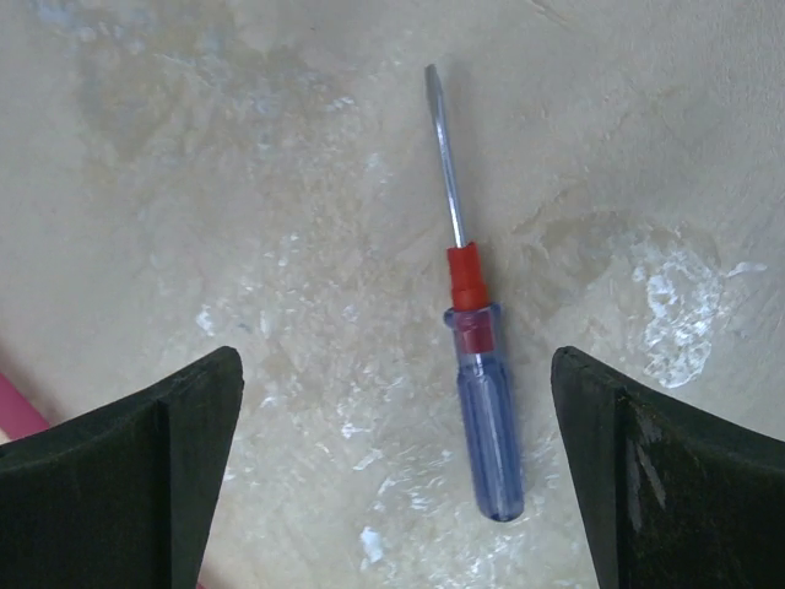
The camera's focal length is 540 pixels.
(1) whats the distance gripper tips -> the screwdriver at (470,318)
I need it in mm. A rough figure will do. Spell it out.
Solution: Forty-five millimetres
